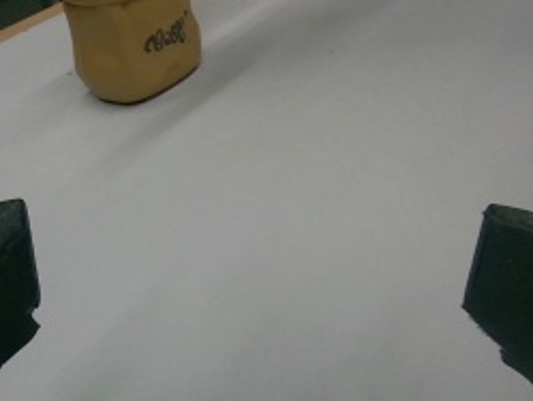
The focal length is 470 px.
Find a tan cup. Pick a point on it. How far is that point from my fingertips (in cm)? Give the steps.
Where the fingertips would meet: at (260, 266), depth ≈ 11.2 cm
Tan cup: at (133, 28), depth ≈ 26.3 cm
Ahead = object depth - fingertip depth = 26.3 - 11.2 = 15.1 cm
Right of the fingertips ≈ -5.8 cm
Down from the fingertips ≈ -12.6 cm
Straight-line distance = sqrt(ahead^2 + right^2 + down^2) = sqrt(15.1^2 + (-5.8)^2 + (-12.6)^2) = 20.5 cm
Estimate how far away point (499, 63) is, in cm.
26.9
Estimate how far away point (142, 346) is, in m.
0.166
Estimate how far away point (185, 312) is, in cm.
17.4
